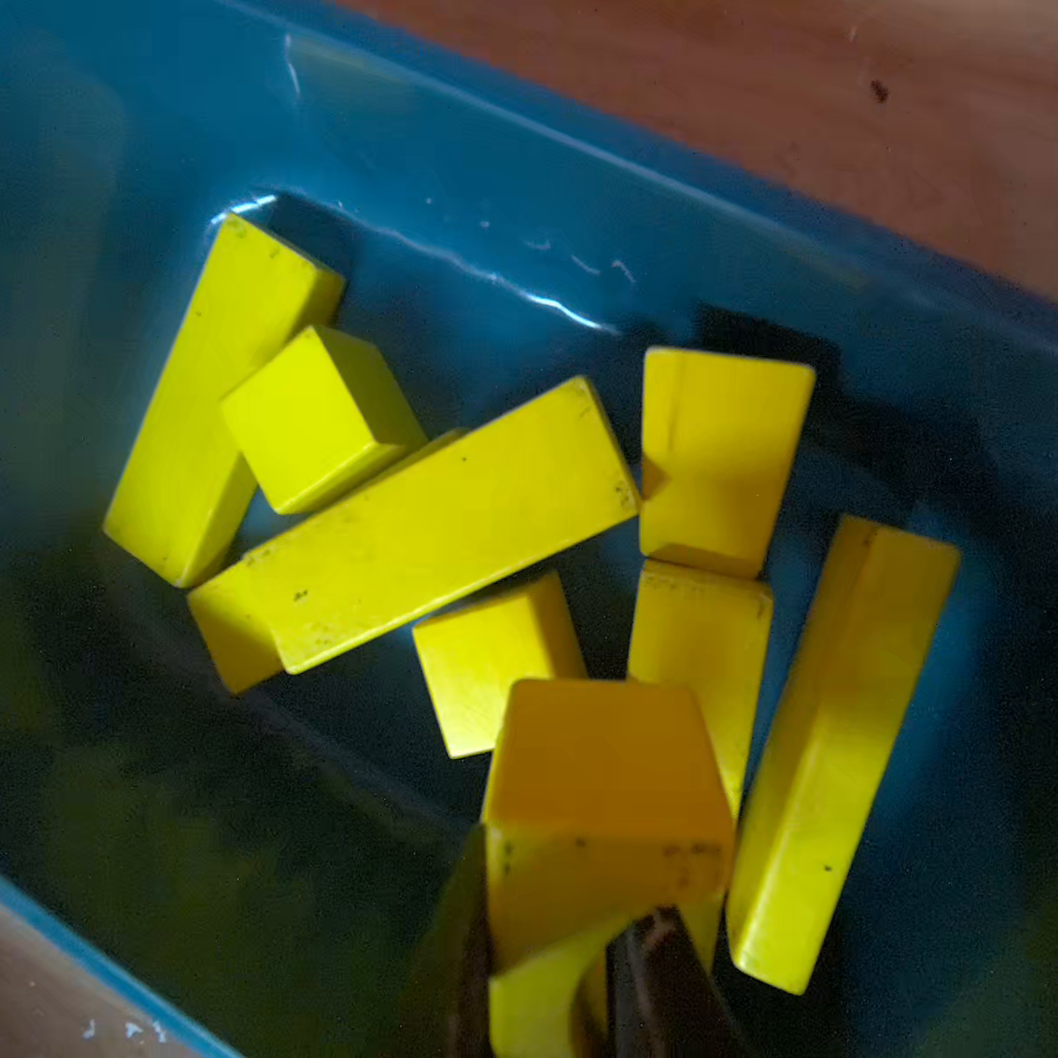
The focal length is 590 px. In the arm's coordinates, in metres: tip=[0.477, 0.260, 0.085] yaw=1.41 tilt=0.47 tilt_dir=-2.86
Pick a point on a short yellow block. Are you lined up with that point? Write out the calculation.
Short yellow block: at (604, 778)
Going straight down, the gripper lands at: (562, 856)
Offset right in the picture ≈ 0.010 m
Offset up in the picture ≈ 0.021 m
Picture right, in the arm's axes = (cos(yaw), sin(yaw)) = (cos(1.41), sin(1.41)) = (0.160, 0.987)
Picture up, in the arm's axes = (-sin(yaw), cos(yaw)) = (-0.987, 0.160)
Move = offset right × picture right + offset up × picture up = 0.010 × (0.160, 0.987) + 0.021 × (-0.987, 0.160) = (-0.019, 0.013) m
Target = tip + move = (0.477, 0.260) + (-0.019, 0.013) = (0.458, 0.273) m
Distance to move = √((-0.019)² + 0.013²) = 0.023 m
Lined up (within 0.02 m)? 0.023 ≥ 0.02, so no
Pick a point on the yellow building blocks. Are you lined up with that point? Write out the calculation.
Yellow building blocks: at (415, 532)
Going straight down, the gripper lands at: (562, 856)
Offset right in the picture ≈ -0.041 m
Offset up in the picture ≈ 0.045 m
Picture right, in the arm's axes = (cos(yaw), sin(yaw)) = (cos(1.41), sin(1.41)) = (0.160, 0.987)
Picture up, in the arm's axes = (-sin(yaw), cos(yaw)) = (-0.987, 0.160)
Move = offset right × picture right + offset up × picture up = -0.041 × (0.160, 0.987) + 0.045 × (-0.987, 0.160) = (-0.051, -0.033) m
Target = tip + move = (0.477, 0.260) + (-0.051, -0.033) = (0.426, 0.227) m
Distance to move = √((-0.051)² + (-0.033)²) = 0.061 m
Lined up (within 0.02 m)? 0.061 ≥ 0.02, so no
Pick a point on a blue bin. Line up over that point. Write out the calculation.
Blue bin: at (2, 184)
Going straight down, the gripper lands at: (562, 856)
Offset right in the picture ≈ -0.126 m
Offset up in the picture ≈ 0.115 m
Picture right, in the arm's axes = (cos(yaw), sin(yaw)) = (cos(1.41), sin(1.41)) = (0.160, 0.987)
Picture up, in the arm's axes = (-sin(yaw), cos(yaw)) = (-0.987, 0.160)
Move = offset right × picture right + offset up × picture up = -0.126 × (0.160, 0.987) + 0.115 × (-0.987, 0.160) = (-0.134, -0.106) m
Target = tip + move = (0.477, 0.260) + (-0.134, -0.106) = (0.343, 0.154) m
Distance to move = √((-0.134)² + (-0.106)²) = 0.171 m
Already lined up (within 0.02 m)? 0.171 ≥ 0.02, so no
